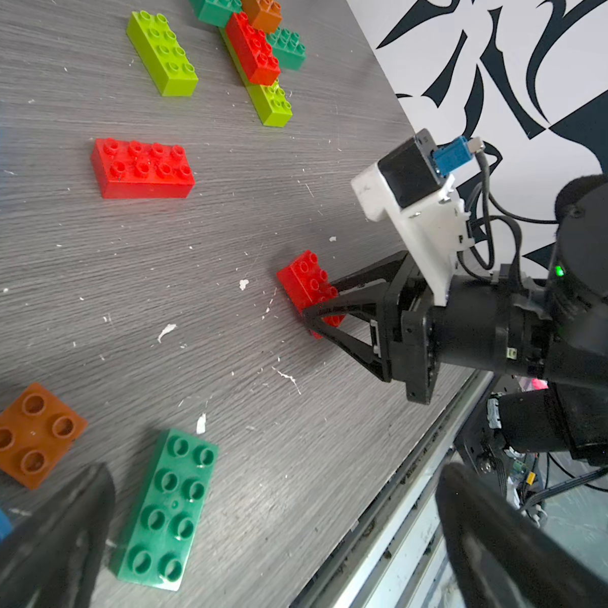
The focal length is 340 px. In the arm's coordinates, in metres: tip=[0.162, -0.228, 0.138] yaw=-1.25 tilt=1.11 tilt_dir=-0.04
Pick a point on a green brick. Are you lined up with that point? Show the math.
Green brick: at (166, 507)
Spot straight below the gripper: (148, 492)
Gap right in the image ~ 0.011 m
Gap up in the image ~ -0.006 m
Image right, in the arm's axes = (cos(yaw), sin(yaw)) = (cos(-1.25), sin(-1.25)) = (0.315, -0.949)
Image up, in the arm's axes = (-sin(yaw), cos(yaw)) = (0.949, 0.315)
Move = gap right * image right + gap up * image up = 0.011 * (0.315, -0.949) + (-0.006) * (0.949, 0.315) = (-0.002, -0.012) m
Target = tip + move = (0.162, -0.228) + (-0.002, -0.012) = (0.160, -0.240) m
Length of the move = sqrt((-0.002)**2 + (-0.012)**2) = 0.012 m
Lined up (within 0.02 m)? 0.012 < 0.02, so yes
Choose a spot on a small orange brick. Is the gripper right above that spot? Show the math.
Small orange brick: at (30, 434)
Spot straight below the gripper: (148, 492)
Gap right in the image ~ -0.057 m
Gap up in the image ~ 0.020 m
Image right, in the arm's axes = (cos(yaw), sin(yaw)) = (cos(-1.25), sin(-1.25)) = (0.315, -0.949)
Image up, in the arm's axes = (-sin(yaw), cos(yaw)) = (0.949, 0.315)
Move = gap right * image right + gap up * image up = -0.057 * (0.315, -0.949) + 0.020 * (0.949, 0.315) = (0.001, 0.060) m
Target = tip + move = (0.162, -0.228) + (0.001, 0.060) = (0.163, -0.168) m
Length of the move = sqrt(0.001**2 + 0.060**2) = 0.060 m
Lined up (within 0.02 m)? 0.060 >= 0.02, so no
